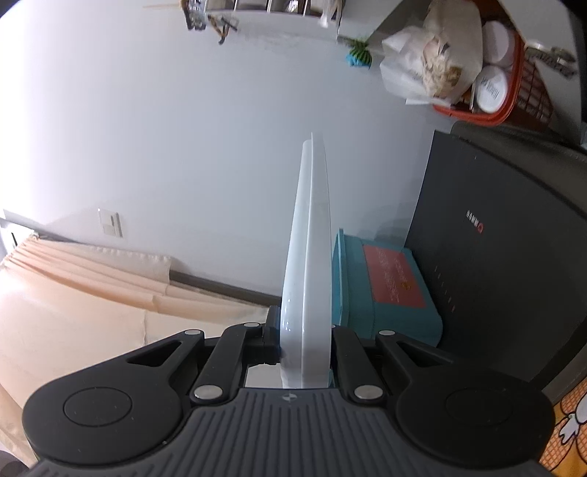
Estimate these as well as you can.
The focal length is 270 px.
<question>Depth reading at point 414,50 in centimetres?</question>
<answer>Approximately 23.7cm.</answer>
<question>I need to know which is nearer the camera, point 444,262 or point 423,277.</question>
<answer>Point 444,262, it seems.</answer>
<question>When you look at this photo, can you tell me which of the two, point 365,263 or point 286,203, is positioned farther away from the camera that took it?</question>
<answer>point 286,203</answer>
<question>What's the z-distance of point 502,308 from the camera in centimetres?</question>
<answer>Roughly 20.8cm.</answer>
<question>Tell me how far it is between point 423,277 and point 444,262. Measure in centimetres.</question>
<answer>Roughly 7.4cm in a straight line.</answer>
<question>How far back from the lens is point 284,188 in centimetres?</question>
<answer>The depth is 56.8cm.</answer>
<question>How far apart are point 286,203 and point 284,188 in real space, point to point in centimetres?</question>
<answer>They're about 3.7cm apart.</answer>
